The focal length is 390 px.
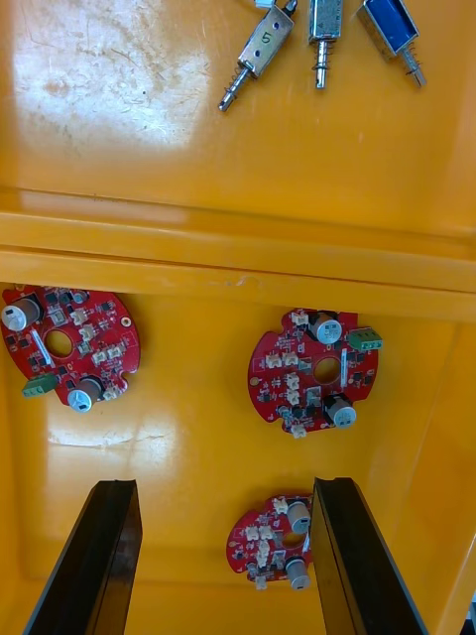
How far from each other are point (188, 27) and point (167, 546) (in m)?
0.357

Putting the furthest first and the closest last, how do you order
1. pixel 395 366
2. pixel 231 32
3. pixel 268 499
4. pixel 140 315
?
pixel 268 499 > pixel 395 366 > pixel 140 315 > pixel 231 32

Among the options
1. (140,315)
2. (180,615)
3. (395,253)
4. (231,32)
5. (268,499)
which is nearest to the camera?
(395,253)

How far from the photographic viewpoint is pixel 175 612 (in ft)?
1.021

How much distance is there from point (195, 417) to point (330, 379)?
97mm

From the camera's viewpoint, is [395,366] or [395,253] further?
[395,366]

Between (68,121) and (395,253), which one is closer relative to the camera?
(395,253)

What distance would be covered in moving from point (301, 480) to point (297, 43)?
0.944ft

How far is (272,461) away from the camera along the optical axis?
28.8 cm

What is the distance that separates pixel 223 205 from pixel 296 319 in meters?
0.081

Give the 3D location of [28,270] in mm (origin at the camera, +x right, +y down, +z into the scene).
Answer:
(-91, -17, 175)

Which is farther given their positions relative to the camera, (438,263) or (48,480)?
(48,480)

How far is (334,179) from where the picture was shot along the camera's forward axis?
8.98 inches

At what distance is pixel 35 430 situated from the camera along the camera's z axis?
27.4cm

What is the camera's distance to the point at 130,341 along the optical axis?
9.43 inches

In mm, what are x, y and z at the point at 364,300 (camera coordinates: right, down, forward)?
(64, -4, 184)

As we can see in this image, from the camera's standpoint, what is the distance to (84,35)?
201mm

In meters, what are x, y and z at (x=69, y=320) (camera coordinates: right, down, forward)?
(-0.097, 0.008, 0.238)

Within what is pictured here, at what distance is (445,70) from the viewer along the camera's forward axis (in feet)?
0.695

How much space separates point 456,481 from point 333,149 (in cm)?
22.5

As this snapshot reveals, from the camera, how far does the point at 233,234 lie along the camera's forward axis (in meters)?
0.175

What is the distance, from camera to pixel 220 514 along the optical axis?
0.303 meters
